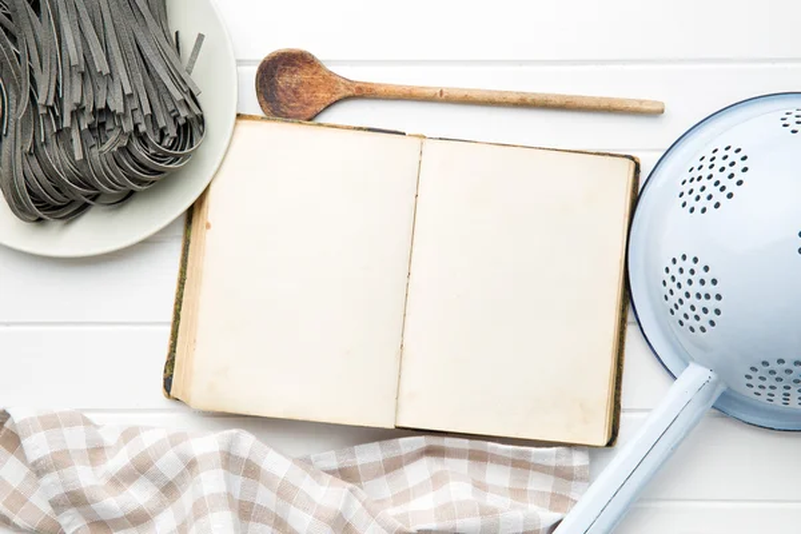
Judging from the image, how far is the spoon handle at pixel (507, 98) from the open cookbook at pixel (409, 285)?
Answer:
15.6 cm
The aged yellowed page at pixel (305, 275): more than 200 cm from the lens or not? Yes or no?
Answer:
no
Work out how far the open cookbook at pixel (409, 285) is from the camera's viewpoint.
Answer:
91.1 cm
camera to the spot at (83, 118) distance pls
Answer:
85.8 cm
